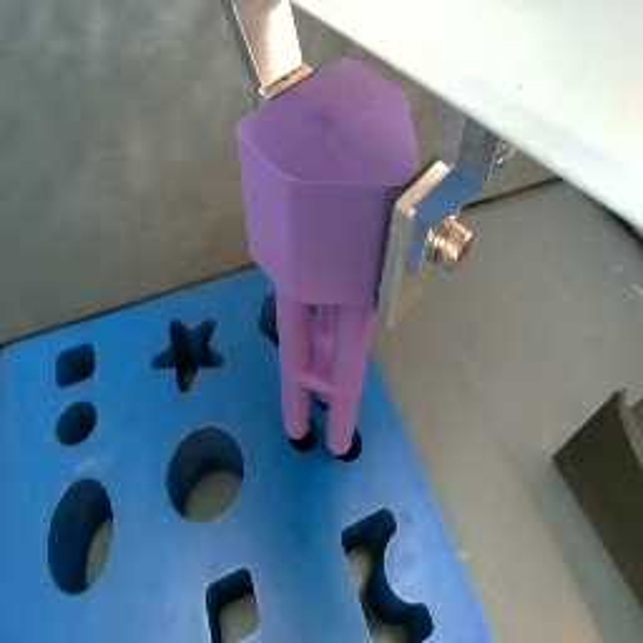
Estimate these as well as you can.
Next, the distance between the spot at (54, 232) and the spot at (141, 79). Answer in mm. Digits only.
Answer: 116
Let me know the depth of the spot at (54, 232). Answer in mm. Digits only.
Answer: 310
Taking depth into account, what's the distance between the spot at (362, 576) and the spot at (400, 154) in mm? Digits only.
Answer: 201
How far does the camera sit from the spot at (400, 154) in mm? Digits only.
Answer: 130
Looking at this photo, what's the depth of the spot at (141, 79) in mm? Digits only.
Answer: 316
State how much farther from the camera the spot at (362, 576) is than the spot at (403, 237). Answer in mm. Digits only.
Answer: 128
